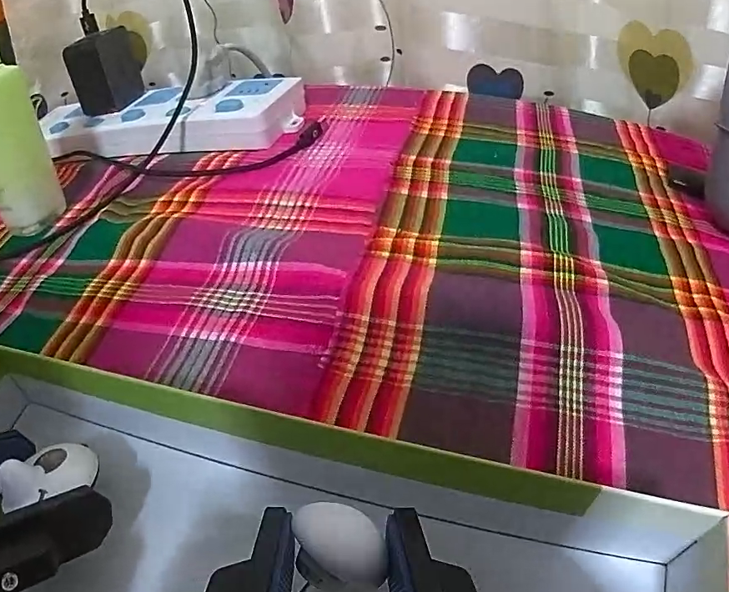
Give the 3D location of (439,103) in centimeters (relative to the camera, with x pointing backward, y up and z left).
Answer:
(-35.8, 14.3, -5.6)

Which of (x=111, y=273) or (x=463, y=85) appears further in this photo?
(x=463, y=85)

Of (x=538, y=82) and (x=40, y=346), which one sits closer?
(x=40, y=346)

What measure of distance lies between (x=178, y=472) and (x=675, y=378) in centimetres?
17.9

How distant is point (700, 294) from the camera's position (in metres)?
0.201

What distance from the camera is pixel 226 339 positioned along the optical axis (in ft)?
0.621

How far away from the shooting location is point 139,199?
0.281m

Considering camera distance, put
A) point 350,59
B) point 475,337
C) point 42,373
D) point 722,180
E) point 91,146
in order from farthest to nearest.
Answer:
point 350,59, point 91,146, point 722,180, point 475,337, point 42,373

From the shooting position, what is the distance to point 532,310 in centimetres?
19.3

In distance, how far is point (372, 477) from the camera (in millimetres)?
126

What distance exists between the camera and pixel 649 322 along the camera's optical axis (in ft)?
0.614

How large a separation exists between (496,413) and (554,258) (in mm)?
87

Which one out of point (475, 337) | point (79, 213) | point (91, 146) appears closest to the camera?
point (475, 337)

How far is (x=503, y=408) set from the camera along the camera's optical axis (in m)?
0.160

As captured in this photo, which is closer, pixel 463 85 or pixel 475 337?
pixel 475 337

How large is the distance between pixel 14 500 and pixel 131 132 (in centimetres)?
28.2

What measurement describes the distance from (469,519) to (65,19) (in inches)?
22.47

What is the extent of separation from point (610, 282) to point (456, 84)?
0.245m

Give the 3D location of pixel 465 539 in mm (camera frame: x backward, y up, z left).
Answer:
(-127, -65, -28)

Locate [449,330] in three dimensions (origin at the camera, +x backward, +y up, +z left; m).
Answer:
(-0.186, -0.012, -0.031)

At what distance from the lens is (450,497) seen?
122 mm

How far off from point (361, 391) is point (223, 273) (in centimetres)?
9.0

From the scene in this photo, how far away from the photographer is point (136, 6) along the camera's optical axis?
418 millimetres
